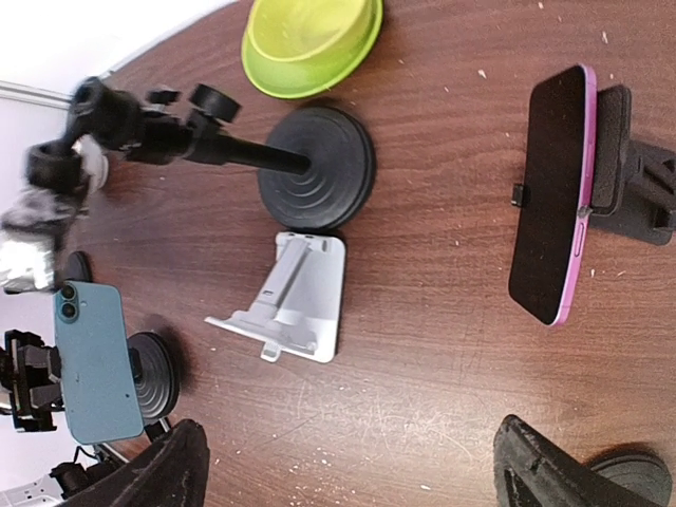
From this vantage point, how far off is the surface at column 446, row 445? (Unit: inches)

About 10.5 inches.

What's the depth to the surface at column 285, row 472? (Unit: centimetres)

Its depth is about 34.1 centimetres.

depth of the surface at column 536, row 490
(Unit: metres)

I'd say 0.066 metres.

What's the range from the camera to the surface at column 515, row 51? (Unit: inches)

That's 9.1 inches.

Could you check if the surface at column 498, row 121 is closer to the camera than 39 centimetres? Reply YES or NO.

YES

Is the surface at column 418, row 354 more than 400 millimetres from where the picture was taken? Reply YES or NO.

NO

